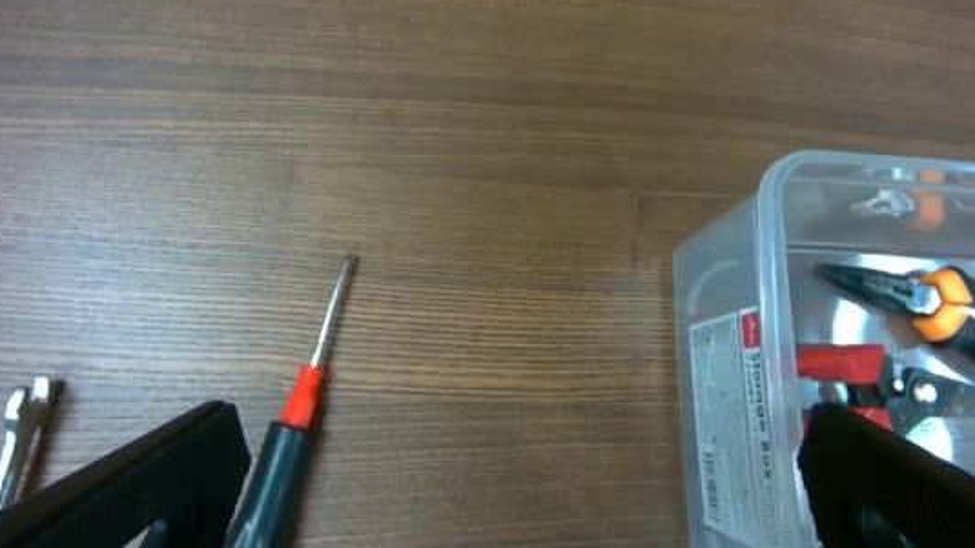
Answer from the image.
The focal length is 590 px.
planar gripper move to the black-and-red screwdriver: 3.8 in left and 4.8 in down
fingertips → the small metal wrench: 8.9 in
camera depth of the black-and-red screwdriver: 8.5 in
